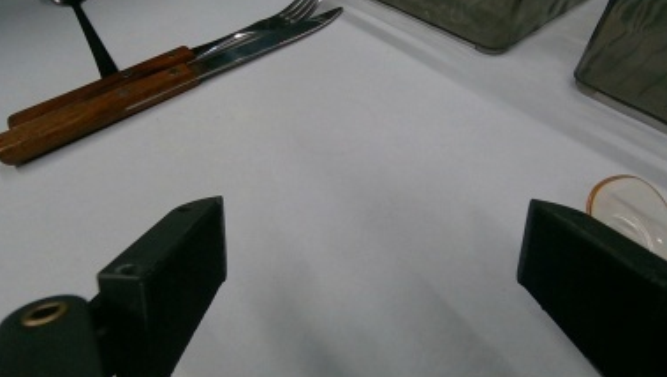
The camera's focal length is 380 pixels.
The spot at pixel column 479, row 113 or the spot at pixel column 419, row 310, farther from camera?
The spot at pixel column 479, row 113
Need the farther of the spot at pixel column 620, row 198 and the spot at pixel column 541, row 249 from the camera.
The spot at pixel column 620, row 198
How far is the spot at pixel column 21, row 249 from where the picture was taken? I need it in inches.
6.0 in
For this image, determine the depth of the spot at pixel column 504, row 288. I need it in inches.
5.0 in
